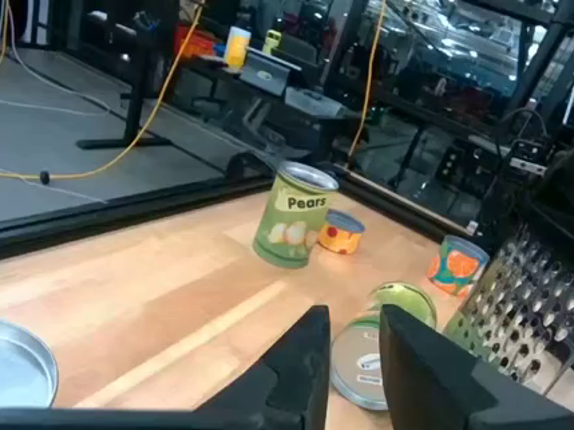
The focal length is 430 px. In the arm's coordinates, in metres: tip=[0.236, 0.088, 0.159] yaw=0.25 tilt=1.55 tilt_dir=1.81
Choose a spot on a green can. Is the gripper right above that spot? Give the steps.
Green can: at (303, 188)
Spot straight below the gripper: below the picture
Gap right in the picture: about 0.000 m
Gap up in the picture: about 0.328 m
Picture right, in the arm's axes = (cos(yaw), sin(yaw)) = (cos(0.25), sin(0.25)) = (0.969, 0.247)
Picture up, in the arm's axes = (-sin(yaw), cos(yaw)) = (-0.247, 0.969)
Move = gap right * picture right + gap up * picture up = 0.000 * (0.969, 0.247) + 0.328 * (-0.247, 0.969) = (-0.081, 0.318) m
Target = tip + move = (0.236, 0.088) + (-0.081, 0.318) = (0.155, 0.406) m
Distance to move = sqrt((-0.081)^2 + 0.318^2) = 0.328 m
Lined up (within 0.02 m)? 0.328 >= 0.02, so no
